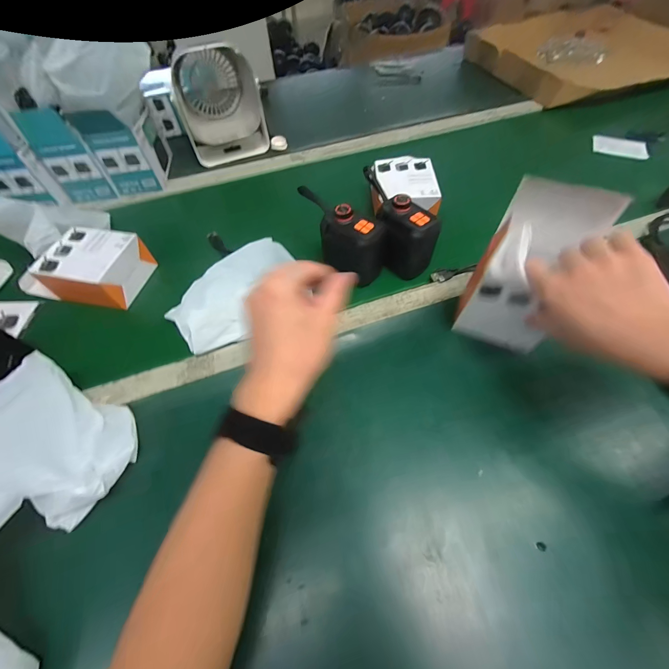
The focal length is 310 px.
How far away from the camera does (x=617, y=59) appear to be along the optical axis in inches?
39.34

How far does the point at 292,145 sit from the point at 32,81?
74.6 cm

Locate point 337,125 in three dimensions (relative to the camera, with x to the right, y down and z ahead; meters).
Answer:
(0.012, -0.727, 1.077)

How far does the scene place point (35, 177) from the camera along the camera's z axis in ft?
1.760

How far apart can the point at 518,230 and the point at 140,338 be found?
0.554 metres

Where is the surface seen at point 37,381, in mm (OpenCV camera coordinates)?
(-314, 50, 327)

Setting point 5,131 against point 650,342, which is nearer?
point 650,342

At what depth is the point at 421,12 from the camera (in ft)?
5.847

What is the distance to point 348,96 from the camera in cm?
102.8

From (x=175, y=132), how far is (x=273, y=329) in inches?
29.96

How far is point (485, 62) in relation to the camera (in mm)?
883

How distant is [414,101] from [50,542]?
1373 millimetres

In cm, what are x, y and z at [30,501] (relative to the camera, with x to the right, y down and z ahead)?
(-28.7, 15.8, 29.2)

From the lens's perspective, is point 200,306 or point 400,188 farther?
point 400,188

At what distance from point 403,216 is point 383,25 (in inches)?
82.80

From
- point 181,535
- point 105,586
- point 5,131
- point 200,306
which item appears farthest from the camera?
point 5,131

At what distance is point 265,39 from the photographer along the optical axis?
1825 millimetres

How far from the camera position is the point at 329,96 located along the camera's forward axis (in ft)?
3.321

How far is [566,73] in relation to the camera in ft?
3.137

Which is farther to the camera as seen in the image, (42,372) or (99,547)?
(42,372)

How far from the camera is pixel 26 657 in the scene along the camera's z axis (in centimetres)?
23.7

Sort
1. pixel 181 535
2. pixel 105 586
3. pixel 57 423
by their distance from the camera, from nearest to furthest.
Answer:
pixel 181 535
pixel 105 586
pixel 57 423

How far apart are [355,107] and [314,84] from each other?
0.154 meters
